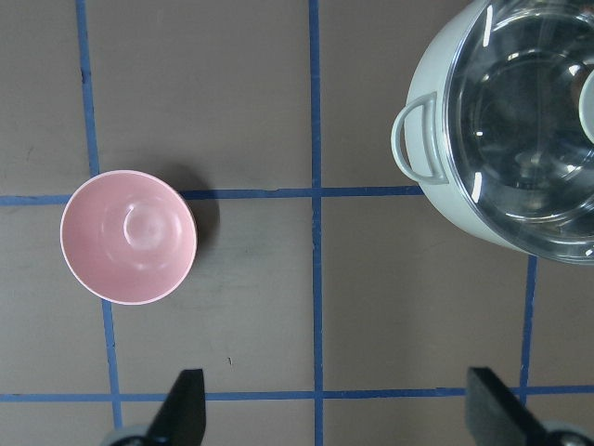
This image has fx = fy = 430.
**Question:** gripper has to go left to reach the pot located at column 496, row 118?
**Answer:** No.

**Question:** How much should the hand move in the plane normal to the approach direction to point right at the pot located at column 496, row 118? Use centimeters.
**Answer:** Move the gripper 17.3 cm to the right and 13.1 cm up.

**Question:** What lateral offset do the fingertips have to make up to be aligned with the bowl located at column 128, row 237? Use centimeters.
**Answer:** Best guess: 20.0 cm to the left.

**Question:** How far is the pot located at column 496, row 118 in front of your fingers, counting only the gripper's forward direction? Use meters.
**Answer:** Roughly 0.259 m ahead of the tips.

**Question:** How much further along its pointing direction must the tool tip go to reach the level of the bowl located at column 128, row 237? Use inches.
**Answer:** Around 12.3 in to go.

